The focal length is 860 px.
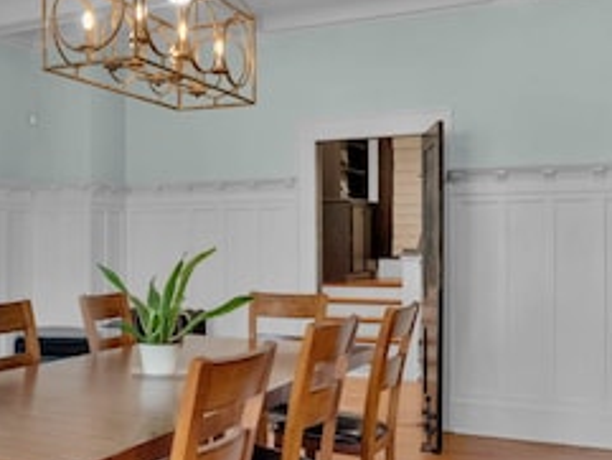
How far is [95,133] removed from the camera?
6.12 metres

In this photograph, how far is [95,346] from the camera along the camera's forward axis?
367cm

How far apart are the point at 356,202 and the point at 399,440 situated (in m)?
3.79

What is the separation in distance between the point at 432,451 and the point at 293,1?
282cm

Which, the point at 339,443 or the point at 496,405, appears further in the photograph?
the point at 496,405

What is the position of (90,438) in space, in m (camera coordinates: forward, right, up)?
(1.94, -0.50, -0.48)

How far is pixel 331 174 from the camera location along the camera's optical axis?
8.08 meters

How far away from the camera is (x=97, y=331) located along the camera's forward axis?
12.2 ft

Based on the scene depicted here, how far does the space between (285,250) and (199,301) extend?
0.75m

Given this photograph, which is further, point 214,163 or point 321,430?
point 214,163

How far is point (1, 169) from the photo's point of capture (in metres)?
5.54

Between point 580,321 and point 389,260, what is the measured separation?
4.09m

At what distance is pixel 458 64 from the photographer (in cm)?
564

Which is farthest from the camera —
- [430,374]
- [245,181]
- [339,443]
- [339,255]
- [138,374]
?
[339,255]

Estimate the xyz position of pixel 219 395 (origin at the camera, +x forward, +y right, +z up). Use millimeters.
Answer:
(1888, -192, -361)

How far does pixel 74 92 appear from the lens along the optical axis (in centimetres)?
612

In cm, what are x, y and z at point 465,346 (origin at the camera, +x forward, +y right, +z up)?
(562, 93, -72)

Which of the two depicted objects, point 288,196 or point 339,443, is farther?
point 288,196

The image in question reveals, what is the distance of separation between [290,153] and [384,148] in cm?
395

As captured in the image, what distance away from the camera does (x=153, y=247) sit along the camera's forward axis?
6.32 m

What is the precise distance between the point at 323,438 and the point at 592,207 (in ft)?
9.61

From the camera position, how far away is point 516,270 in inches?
218

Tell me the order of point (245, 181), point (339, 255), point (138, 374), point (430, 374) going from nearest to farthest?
point (138, 374), point (430, 374), point (245, 181), point (339, 255)
